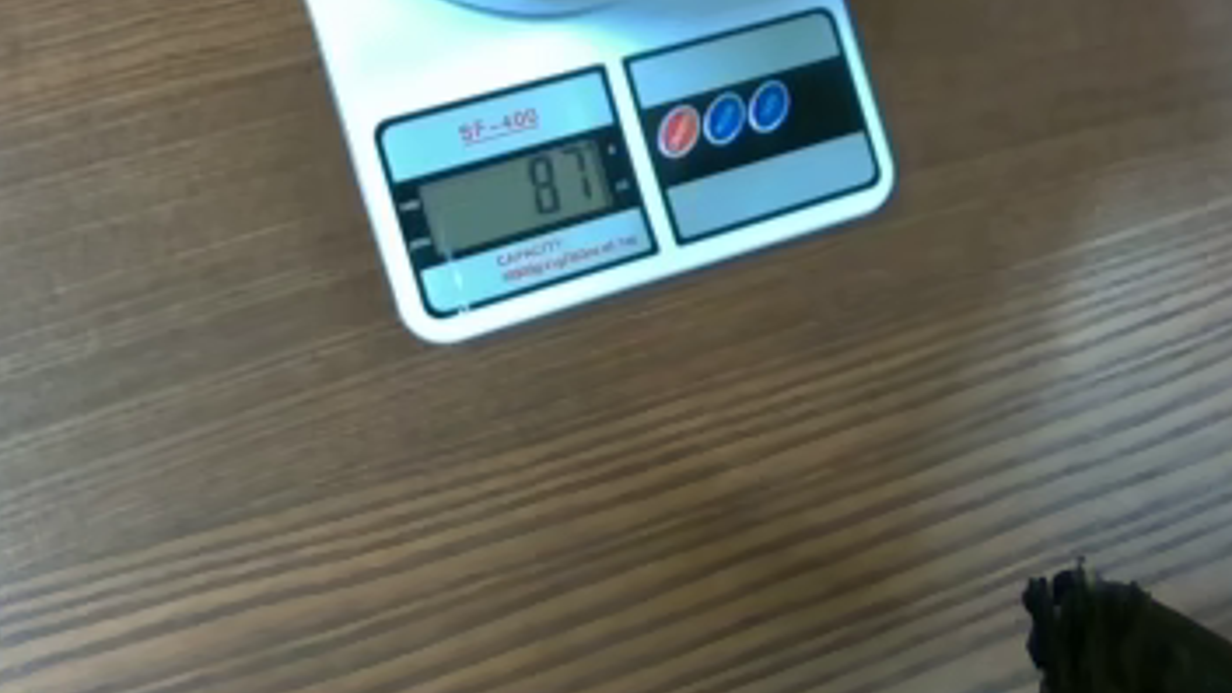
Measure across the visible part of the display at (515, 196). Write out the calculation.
Physical size ≈ 5.1 cm
Edge pixels: (427, 222), (602, 171)
Apparent size = √((602 − 427)² + (222 − 171)²) = 182 px
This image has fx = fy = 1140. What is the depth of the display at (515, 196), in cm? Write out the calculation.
Depth = focal length × physical size / apparent size = 1140 × 5.1 / 182 = 31.9 cm
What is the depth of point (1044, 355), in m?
0.353
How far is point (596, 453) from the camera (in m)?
0.321
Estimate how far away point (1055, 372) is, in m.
0.352
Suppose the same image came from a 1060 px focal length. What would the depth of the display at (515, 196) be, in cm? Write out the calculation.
Depth = focal length × physical size / apparent size = 1060 × 5.1 / 182 = 29.7 cm
